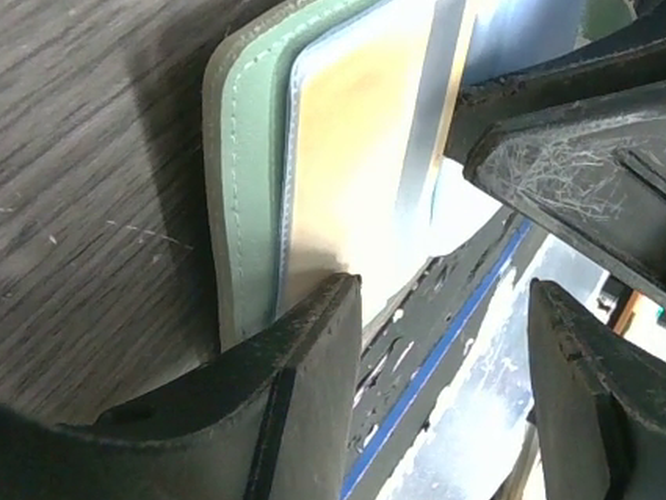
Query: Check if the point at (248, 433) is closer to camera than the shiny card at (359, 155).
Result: yes
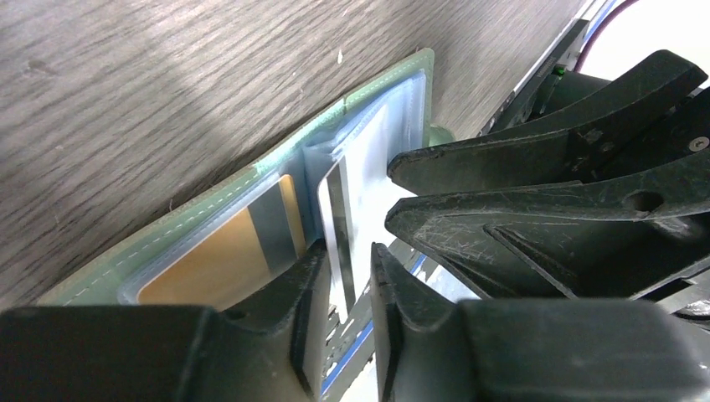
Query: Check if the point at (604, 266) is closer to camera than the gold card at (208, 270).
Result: no
